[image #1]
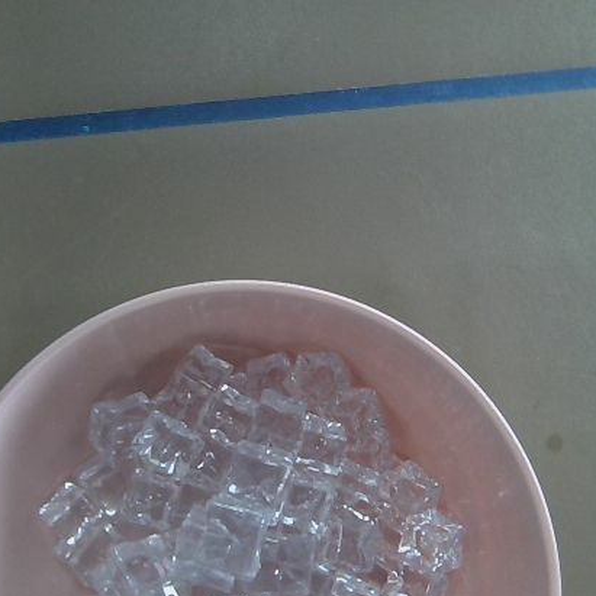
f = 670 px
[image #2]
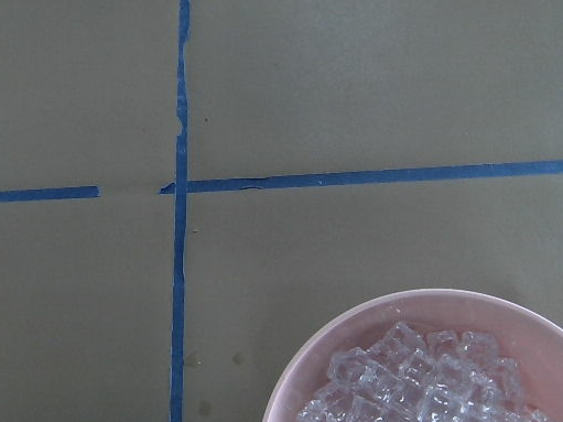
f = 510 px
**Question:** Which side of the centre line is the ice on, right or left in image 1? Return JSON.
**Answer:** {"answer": "left"}

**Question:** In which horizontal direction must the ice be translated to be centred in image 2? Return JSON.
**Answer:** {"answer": "left"}

